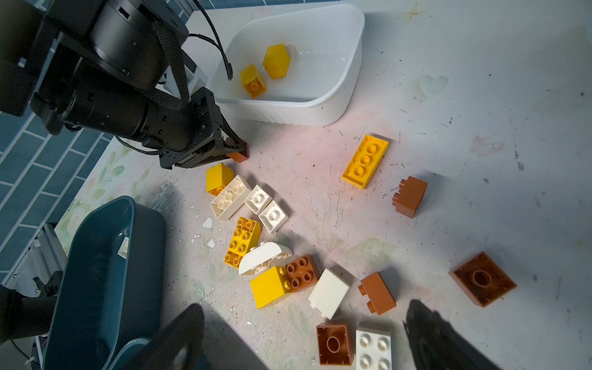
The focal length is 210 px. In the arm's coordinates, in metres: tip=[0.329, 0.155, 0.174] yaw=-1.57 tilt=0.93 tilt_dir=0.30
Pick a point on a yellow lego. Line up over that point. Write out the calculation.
Yellow lego: pixel (371, 152)
Going straight down, the gripper lands at: (353, 297)
Gap right in the image ≈ 0.042 m
Gap up in the image ≈ 0.161 m
Image right, in the arm's axes = (cos(yaw), sin(yaw)) = (cos(-1.57), sin(-1.57)) = (0.001, -1.000)
Image up, in the arm's axes = (-sin(yaw), cos(yaw)) = (1.000, 0.001)
Move = gap right × image right + gap up × image up = 0.042 × (0.001, -1.000) + 0.161 × (1.000, 0.001) = (0.161, -0.042) m
Goal = tip + move = (0.329, 0.155) + (0.161, -0.042) = (0.490, 0.113) m
Distance to move = √(0.161² + (-0.042)²) = 0.166 m
Lined up already (within 0.02 m)? 0.166 ≥ 0.02, so no
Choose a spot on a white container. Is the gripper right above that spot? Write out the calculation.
White container: pixel (309, 84)
Going straight down, the gripper lands at: (353, 297)
Gap right in the image ≈ -0.039 m
Gap up in the image ≈ 0.311 m
Image right, in the arm's axes = (cos(yaw), sin(yaw)) = (cos(-1.57), sin(-1.57)) = (0.001, -1.000)
Image up, in the arm's axes = (-sin(yaw), cos(yaw)) = (1.000, 0.001)
Move = gap right × image right + gap up × image up = -0.039 × (0.001, -1.000) + 0.311 × (1.000, 0.001) = (0.311, 0.039) m
Goal = tip + move = (0.329, 0.155) + (0.311, 0.039) = (0.640, 0.194) m
Distance to move = √(0.311² + 0.039²) = 0.313 m
Lined up (within 0.02 m)? 0.313 ≥ 0.02, so no
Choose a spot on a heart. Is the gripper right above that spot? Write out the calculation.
Heart: pixel (432, 85)
Going straight down, the gripper lands at: (353, 297)
Gap right in the image ≈ 0.130 m
Gap up in the image ≈ 0.240 m
Image right, in the arm's axes = (cos(yaw), sin(yaw)) = (cos(-1.57), sin(-1.57)) = (0.001, -1.000)
Image up, in the arm's axes = (-sin(yaw), cos(yaw)) = (1.000, 0.001)
Move = gap right × image right + gap up × image up = 0.130 × (0.001, -1.000) + 0.240 × (1.000, 0.001) = (0.240, -0.130) m
Goal = tip + move = (0.329, 0.155) + (0.240, -0.130) = (0.569, 0.025) m
Distance to move = √(0.240² + (-0.130)²) = 0.273 m
Lined up (within 0.02 m)? 0.273 ≥ 0.02, so no
